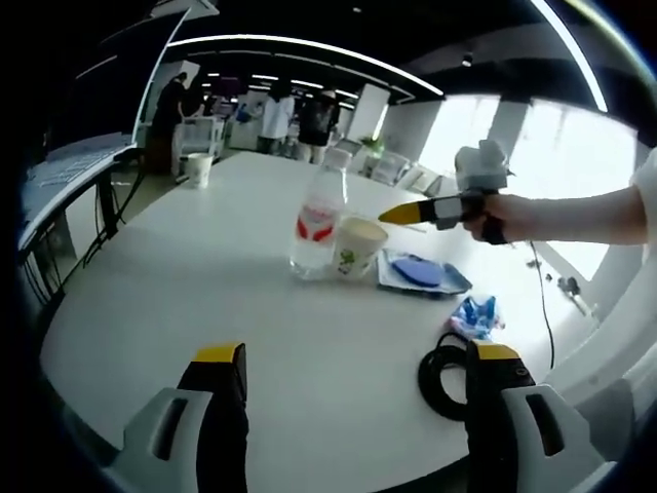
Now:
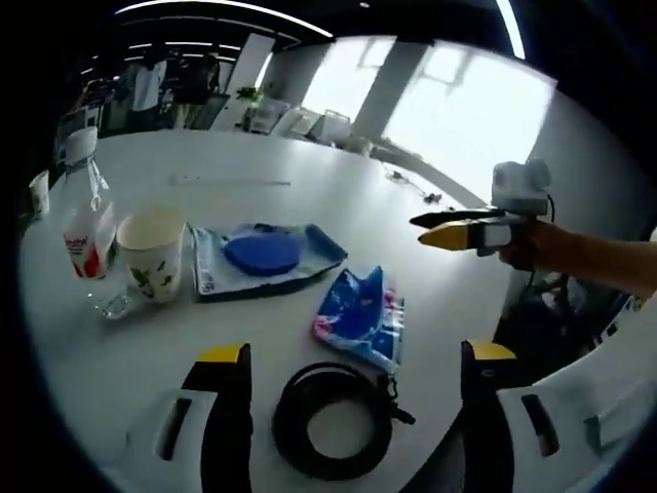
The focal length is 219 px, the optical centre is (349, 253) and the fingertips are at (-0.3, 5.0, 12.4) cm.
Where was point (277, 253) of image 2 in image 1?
[427, 274]
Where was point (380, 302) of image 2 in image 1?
[492, 317]
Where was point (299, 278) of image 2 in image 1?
[442, 292]
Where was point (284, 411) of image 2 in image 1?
[428, 362]
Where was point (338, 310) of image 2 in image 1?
[464, 318]
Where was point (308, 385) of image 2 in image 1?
[444, 351]
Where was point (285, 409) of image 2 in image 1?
[429, 361]
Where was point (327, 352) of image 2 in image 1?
[455, 338]
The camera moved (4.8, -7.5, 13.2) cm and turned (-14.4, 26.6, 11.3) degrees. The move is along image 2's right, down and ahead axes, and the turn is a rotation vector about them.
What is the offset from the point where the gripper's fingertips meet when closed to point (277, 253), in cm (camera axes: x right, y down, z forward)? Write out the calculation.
Match in image 1: (427, 274)
Lens distortion: too large to triangulate
Estimated depth ≈ 28.8 cm
Right of the camera ≈ -9.8 cm
Down from the camera ≈ 0.0 cm
Offset = (right, down, depth) − fingertips = (-9.8, 0.0, 28.8) − (-0.3, 5.0, 12.4) = (-9.5, -5.0, 16.4) cm
Between the fingers? no
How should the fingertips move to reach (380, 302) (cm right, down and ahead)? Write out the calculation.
Match in image 1: (492, 317)
Lens distortion: too large to triangulate
Estimated depth ≈ 26.3 cm
Right of the camera = (x − centre x) × depth ÷ focal length = (380 − 349) × 26.3 ÷ 219 = 3.7 cm
Down from the camera = (y − centre y) × depth ÷ focal length = (302 − 253) × 26.3 ÷ 219 = 5.9 cm
Offset = (right, down, depth) − fingertips = (3.7, 5.9, 26.3) − (-0.3, 5.0, 12.4) = (4.0, 0.9, 13.9) cm
Between the fingers? no
